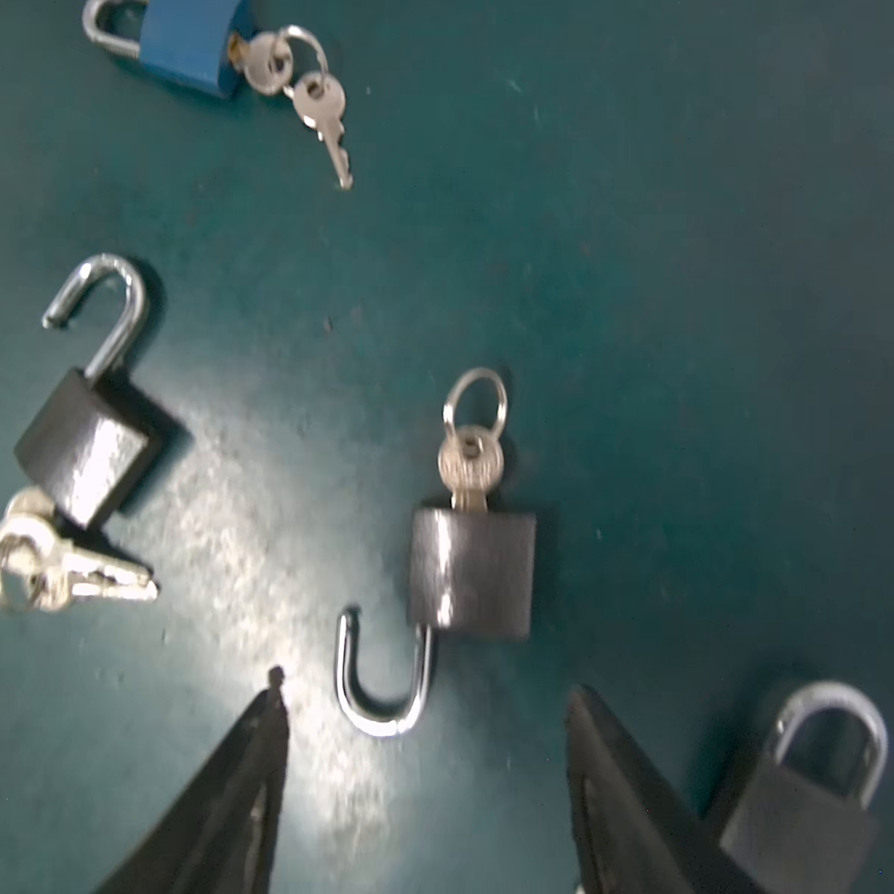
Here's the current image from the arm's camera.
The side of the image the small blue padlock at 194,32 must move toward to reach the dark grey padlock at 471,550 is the right.
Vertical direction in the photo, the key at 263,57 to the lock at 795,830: down.
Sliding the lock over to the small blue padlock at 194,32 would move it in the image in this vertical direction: up.
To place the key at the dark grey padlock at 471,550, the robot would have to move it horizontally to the right in the image.
